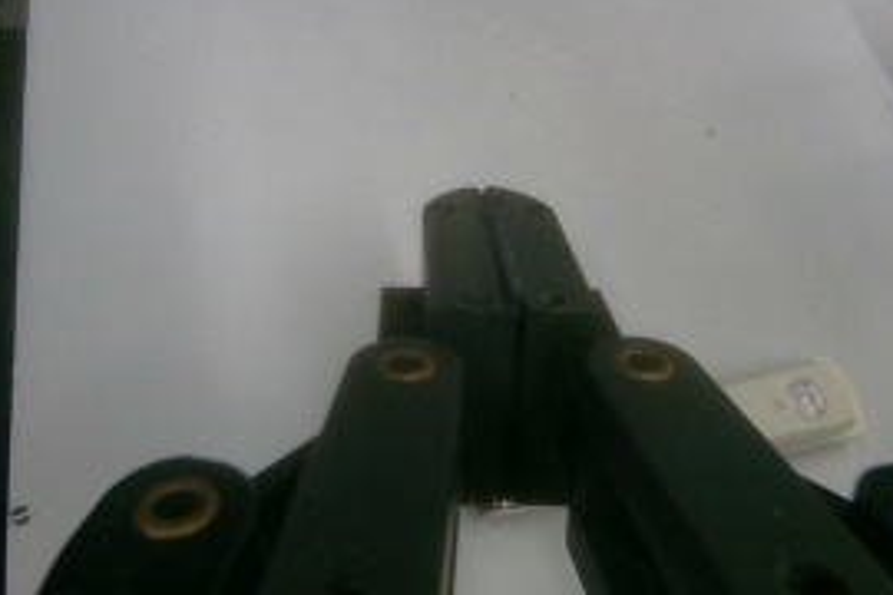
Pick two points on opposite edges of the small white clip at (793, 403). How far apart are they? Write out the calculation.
Real size ~ 1.5 cm
Opposite edges: (783, 367), (806, 450)
Apparent size = sqrt((806 - 783)**2 + (450 - 367)**2) = 86 px
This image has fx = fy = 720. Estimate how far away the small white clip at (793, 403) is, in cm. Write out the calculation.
Depth = focal length * real size / apparent size = 720 * 1.5 / 86 = 12.6 cm
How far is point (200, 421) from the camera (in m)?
0.12
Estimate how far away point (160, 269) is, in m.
0.13
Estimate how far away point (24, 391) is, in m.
0.12
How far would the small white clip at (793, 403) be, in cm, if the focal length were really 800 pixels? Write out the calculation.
Depth = focal length * real size / apparent size = 800 * 1.5 / 86 = 14.0 cm
